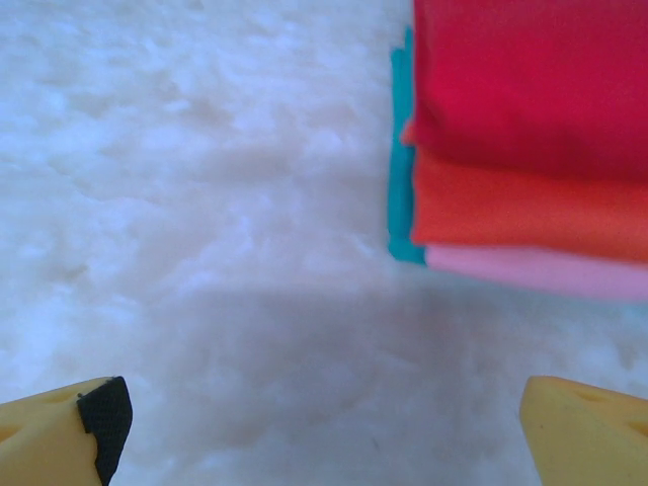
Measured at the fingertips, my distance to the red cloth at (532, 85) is 12.2 cm.
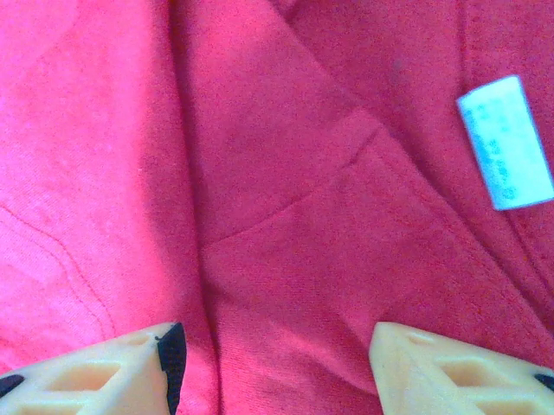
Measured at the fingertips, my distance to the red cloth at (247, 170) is 4.7 cm.
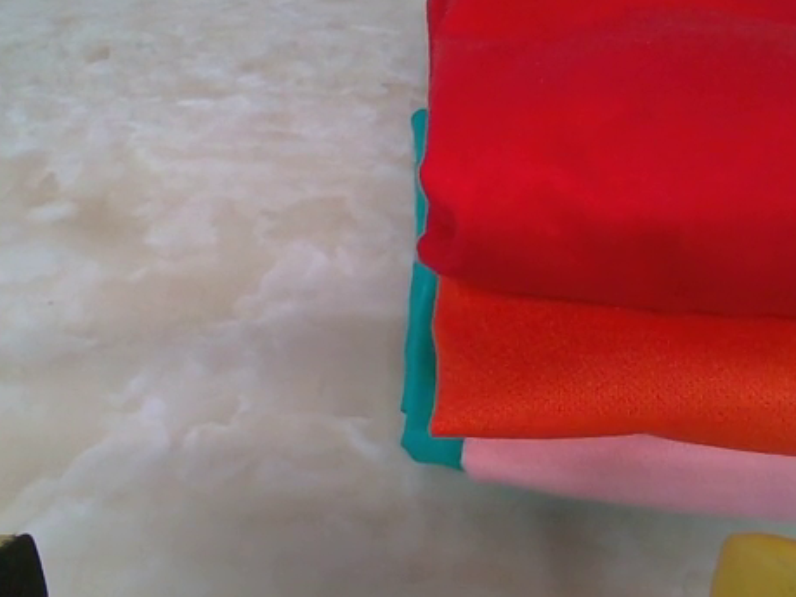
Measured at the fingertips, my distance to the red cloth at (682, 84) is 12.0 cm.
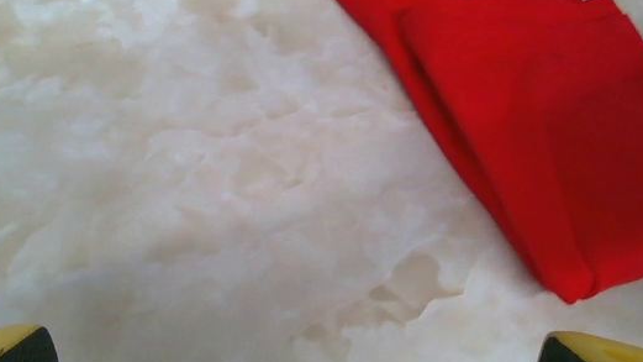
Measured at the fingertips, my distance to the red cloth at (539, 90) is 23.9 cm.
